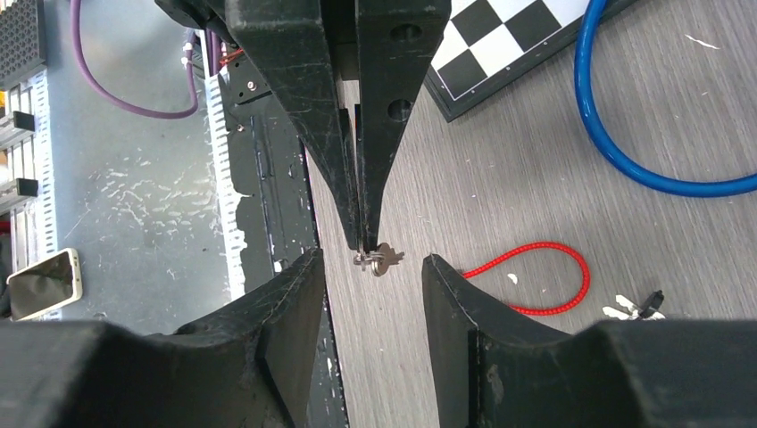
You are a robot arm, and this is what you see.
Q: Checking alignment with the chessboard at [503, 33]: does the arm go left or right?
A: right
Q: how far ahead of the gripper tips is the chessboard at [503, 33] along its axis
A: approximately 26.4 centimetres
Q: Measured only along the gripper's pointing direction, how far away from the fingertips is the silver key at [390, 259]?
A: approximately 1.7 centimetres
